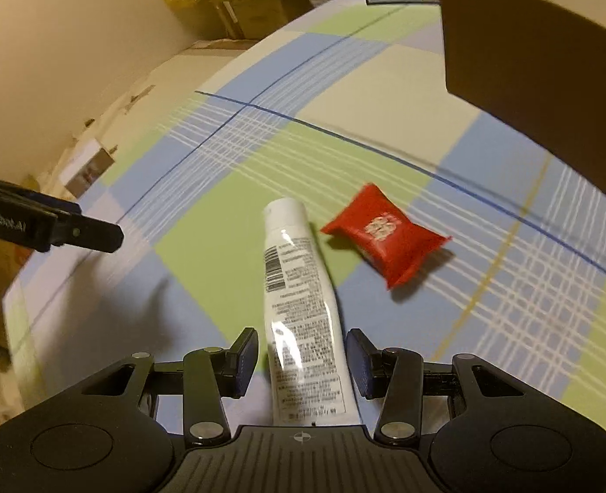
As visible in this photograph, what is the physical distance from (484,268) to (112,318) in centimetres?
26.8

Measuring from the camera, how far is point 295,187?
0.241m

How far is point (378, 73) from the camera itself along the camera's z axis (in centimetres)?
29.6

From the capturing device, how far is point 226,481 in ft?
0.140

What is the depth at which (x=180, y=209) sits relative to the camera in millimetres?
266

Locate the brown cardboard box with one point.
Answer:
[556, 69]

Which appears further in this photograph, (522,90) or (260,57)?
(260,57)

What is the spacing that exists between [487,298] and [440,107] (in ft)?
0.567

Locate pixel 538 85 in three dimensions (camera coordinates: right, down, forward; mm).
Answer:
(163, -114, 163)

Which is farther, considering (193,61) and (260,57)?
(193,61)

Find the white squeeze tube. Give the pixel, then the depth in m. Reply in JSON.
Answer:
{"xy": [298, 305], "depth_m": 0.146}

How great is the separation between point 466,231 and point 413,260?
5.0cm

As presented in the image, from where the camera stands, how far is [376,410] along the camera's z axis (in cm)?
13.0

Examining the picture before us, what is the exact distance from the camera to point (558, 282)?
14.8cm

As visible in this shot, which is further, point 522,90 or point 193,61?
point 193,61

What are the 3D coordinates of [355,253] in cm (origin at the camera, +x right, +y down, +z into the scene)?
(3.2, 0.4, 19.7)

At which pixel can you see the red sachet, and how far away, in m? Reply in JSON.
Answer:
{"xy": [383, 235], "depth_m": 0.172}

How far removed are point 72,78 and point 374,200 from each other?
5.688 ft

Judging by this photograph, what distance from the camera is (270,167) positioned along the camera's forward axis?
0.856 ft

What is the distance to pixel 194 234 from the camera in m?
0.245
